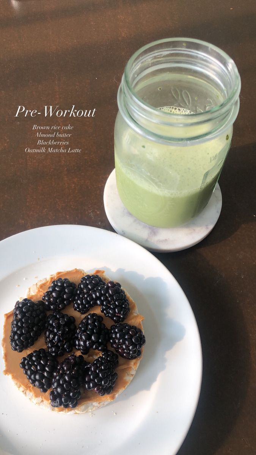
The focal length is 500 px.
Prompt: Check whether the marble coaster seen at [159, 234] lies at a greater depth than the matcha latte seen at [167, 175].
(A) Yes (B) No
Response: (A) Yes

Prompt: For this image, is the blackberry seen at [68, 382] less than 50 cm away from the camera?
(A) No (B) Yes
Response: (B) Yes

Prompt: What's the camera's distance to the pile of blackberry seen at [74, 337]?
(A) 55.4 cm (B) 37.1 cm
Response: (B) 37.1 cm

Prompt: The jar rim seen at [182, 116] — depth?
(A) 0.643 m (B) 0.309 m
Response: (B) 0.309 m

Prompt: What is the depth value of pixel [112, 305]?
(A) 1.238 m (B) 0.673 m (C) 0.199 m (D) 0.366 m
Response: (D) 0.366 m

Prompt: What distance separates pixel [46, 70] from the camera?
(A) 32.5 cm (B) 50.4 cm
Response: (B) 50.4 cm

